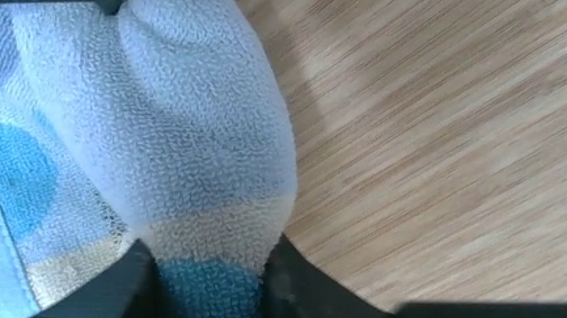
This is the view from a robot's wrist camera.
[INFO] the blue towel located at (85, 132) horizontal side vs hand: left
